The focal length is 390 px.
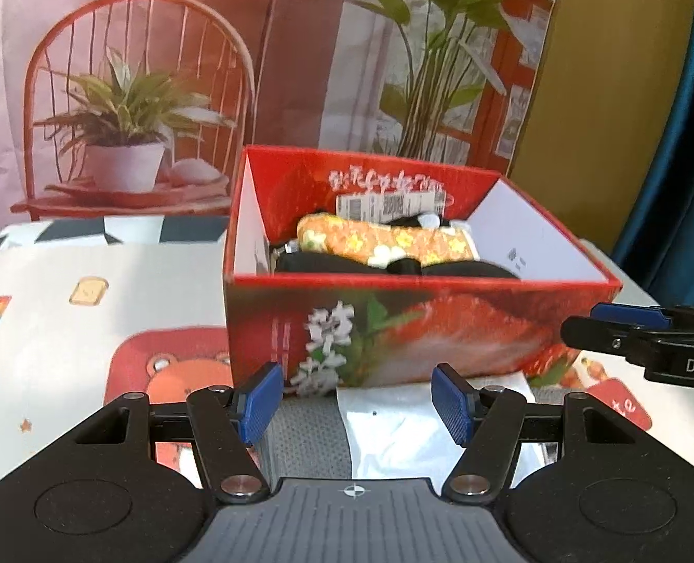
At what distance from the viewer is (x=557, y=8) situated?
1.625ft

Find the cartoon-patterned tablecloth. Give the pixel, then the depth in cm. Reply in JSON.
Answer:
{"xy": [51, 323], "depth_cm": 29.0}

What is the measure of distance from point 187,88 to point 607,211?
0.800 m

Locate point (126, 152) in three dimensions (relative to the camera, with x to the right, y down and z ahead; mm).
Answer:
(-353, -204, 519)

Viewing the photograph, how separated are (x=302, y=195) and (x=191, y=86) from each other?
28.9cm

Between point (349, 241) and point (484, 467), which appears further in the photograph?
point (349, 241)

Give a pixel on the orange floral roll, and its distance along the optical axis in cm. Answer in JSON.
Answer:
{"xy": [389, 243], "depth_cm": 34.4}

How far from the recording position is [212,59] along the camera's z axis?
47.4 centimetres

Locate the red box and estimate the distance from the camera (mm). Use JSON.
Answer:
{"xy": [415, 333], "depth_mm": 238}

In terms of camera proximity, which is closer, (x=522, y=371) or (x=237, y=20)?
(x=522, y=371)

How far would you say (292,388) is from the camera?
0.250m

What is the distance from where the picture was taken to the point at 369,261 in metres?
0.324

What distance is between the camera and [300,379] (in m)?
0.246

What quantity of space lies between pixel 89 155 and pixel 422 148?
0.569 metres

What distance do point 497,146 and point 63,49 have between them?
2.546 ft

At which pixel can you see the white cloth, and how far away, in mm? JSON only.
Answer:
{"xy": [394, 427], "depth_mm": 245}

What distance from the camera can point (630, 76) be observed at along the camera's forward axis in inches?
19.47

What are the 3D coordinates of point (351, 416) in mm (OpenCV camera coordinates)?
(3, 89, 244)

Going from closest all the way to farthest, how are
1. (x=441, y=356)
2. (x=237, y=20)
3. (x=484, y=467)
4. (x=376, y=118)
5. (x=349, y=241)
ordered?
1. (x=484, y=467)
2. (x=441, y=356)
3. (x=349, y=241)
4. (x=237, y=20)
5. (x=376, y=118)

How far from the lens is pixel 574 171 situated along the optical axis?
64.7 centimetres

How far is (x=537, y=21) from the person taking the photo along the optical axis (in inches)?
20.22
